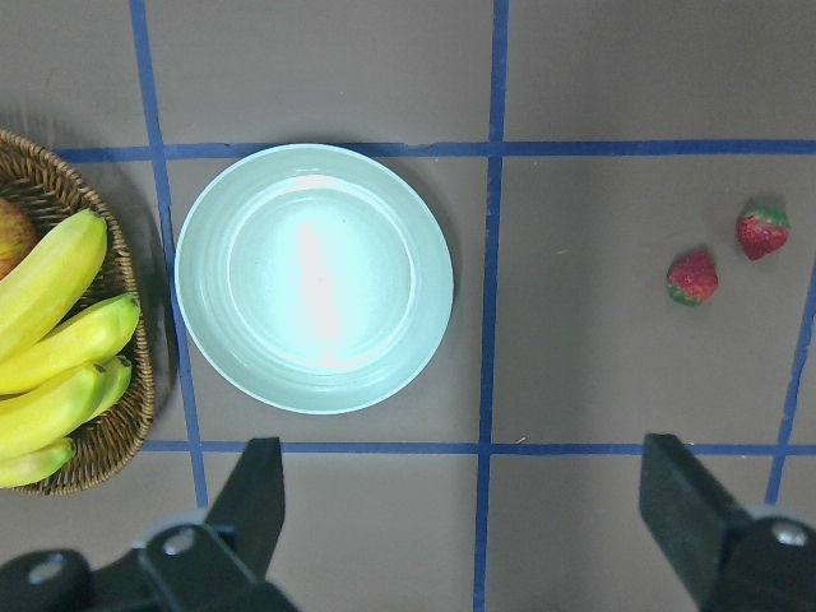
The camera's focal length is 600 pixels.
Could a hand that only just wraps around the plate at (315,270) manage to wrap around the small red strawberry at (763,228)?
yes
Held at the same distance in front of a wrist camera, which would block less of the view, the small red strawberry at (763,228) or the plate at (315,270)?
the small red strawberry
